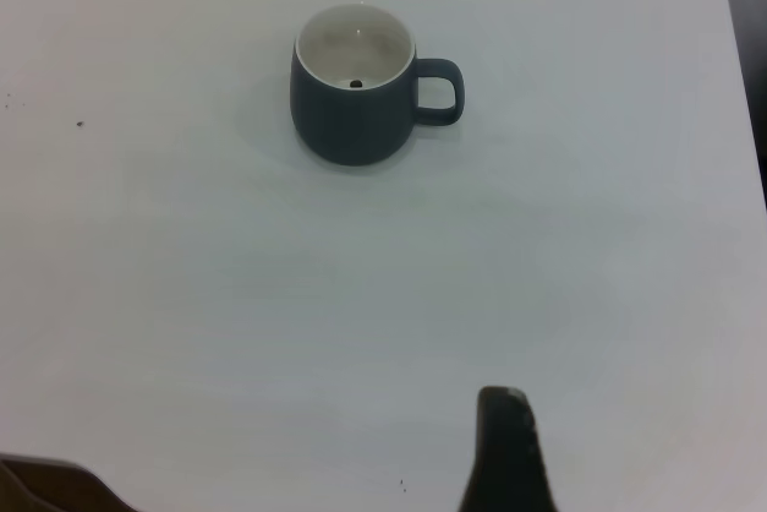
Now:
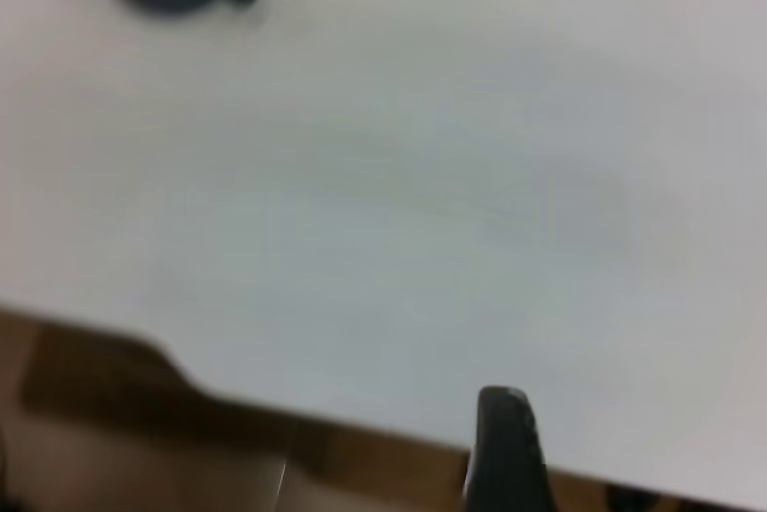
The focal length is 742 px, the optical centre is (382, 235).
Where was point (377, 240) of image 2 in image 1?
[315, 335]
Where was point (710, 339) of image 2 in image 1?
[655, 407]
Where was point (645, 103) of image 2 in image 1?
[563, 184]
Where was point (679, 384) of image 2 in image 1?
[632, 455]
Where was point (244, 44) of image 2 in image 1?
[171, 154]
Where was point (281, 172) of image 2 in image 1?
[214, 274]
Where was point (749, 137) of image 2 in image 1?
[664, 209]
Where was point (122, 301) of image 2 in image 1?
[47, 423]
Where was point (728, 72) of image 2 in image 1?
[636, 152]
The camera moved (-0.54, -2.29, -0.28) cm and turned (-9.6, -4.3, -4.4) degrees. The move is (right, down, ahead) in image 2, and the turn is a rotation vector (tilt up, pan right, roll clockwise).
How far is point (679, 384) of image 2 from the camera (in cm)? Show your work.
Match in image 1: (632, 455)
Lens distortion: small
Corrected for the turn = (632, 455) rotated by (9.6, 4.3, 4.4) degrees = (672, 349)
Disparity in y = 349 − 384 = -35 px
Pixels from centre = 349 − 235 = 114 px
Depth = (focal length × move down − pixels from centre × move ahead) ÷ disparity = (742 × (-2.29) − 114 × (-0.28)) ÷ (-35) = (-1699.18 − (-31.92)) ÷ (-35) = -1667.26 ÷ (-35) = 47.6 cm
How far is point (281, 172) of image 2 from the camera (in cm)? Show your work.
Match in image 1: (214, 274)
Lens distortion: small
Corrected for the turn = (214, 274) rotated by (9.6, 4.3, 4.4) degrees = (273, 139)
Disparity in y = 139 − 172 = -33 px
Pixels from centre = 139 − 235 = -96 px
Depth = (focal length × move down − pixels from centre × move ahead) ÷ disparity = (742 × (-2.29) − (-96) × (-0.28)) ÷ (-33) = (-1699.18 − 26.88) ÷ (-33) = -1726.06 ÷ (-33) = 52.3 cm
